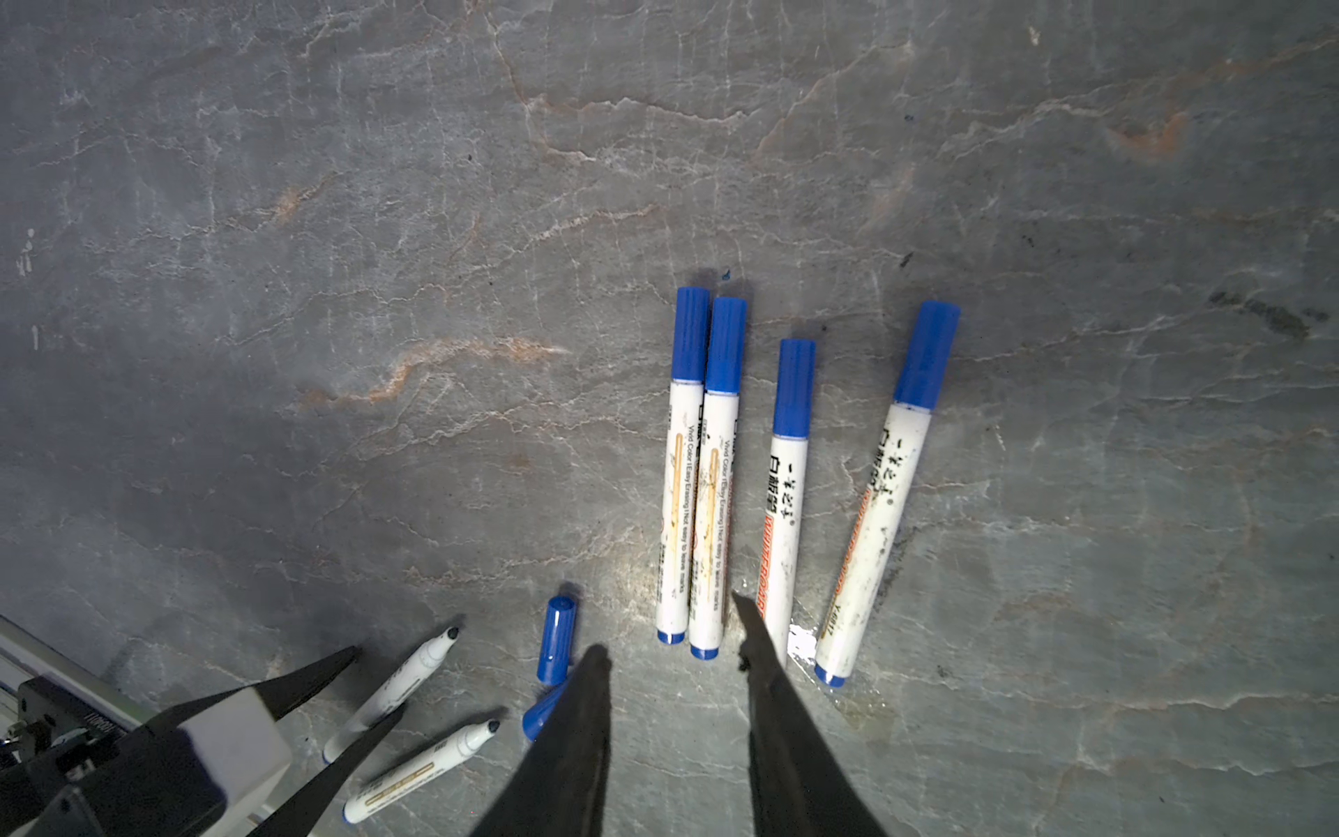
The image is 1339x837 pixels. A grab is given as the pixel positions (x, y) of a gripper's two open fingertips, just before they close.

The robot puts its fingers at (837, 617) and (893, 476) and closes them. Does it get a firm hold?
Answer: No

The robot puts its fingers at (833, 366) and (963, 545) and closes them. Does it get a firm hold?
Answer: Yes

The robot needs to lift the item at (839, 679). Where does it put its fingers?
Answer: [[832, 483], [931, 516]]

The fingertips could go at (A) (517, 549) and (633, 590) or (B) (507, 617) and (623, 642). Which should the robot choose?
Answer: B

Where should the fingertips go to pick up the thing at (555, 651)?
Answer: [[531, 621], [596, 647]]

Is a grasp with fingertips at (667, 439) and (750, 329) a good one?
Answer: No

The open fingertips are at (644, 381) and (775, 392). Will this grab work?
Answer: Yes

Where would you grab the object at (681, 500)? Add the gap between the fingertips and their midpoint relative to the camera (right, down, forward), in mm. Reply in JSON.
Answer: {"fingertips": [[647, 465], [759, 480]], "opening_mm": 48, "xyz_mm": [10, 27, 195]}

